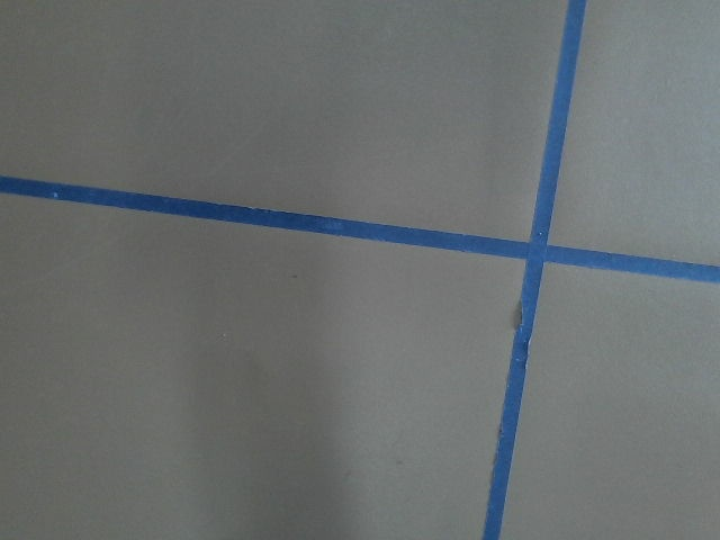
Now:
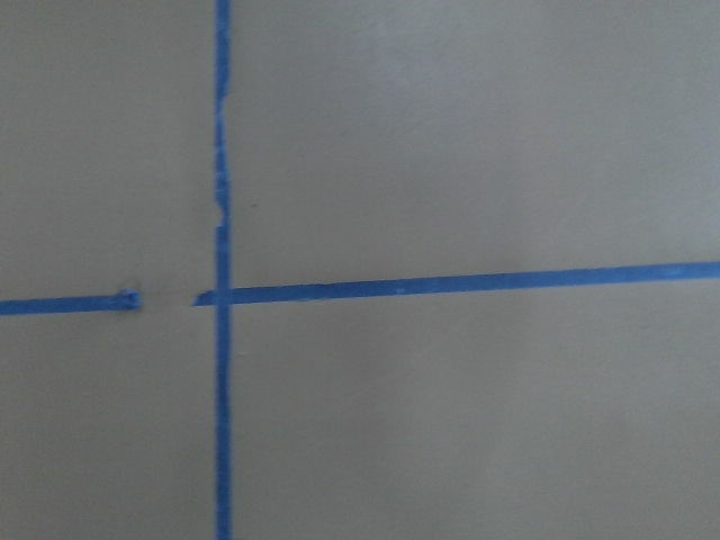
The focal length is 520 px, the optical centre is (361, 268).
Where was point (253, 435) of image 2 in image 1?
out of view
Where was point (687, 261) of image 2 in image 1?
[354, 219]
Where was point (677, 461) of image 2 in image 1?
[303, 410]
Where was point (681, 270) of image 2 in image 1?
[345, 226]
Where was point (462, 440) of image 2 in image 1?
[100, 354]
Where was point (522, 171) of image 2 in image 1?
[203, 90]
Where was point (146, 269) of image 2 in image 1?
out of view
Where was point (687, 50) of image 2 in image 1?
out of view
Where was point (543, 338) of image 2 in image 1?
[195, 269]
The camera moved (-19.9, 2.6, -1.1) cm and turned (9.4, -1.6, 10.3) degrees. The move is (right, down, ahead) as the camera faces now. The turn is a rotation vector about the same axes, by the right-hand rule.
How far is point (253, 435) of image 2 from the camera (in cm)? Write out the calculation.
Match in image 1: out of view, so can't triangulate
Estimated depth ≈ 32.8 cm
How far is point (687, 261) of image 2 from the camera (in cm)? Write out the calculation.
Match in image 1: (354, 219)
Lens distortion: small
Corrected for the turn = (354, 219) rotated by (-9.4, 1.6, -10.3) degrees = (367, 305)
Disparity in x = 367 − 687 = -320 px
Pixels from centre = 367 − 361 = 6 px
Depth = (focal length × move right − pixels from centre × move ahead) ÷ disparity = (520 × (-19.9) − 6 × (-1.1)) ÷ (-320) = (-10348 − (-6.6)) ÷ (-320) = -10341.4 ÷ (-320) = 32.3 cm
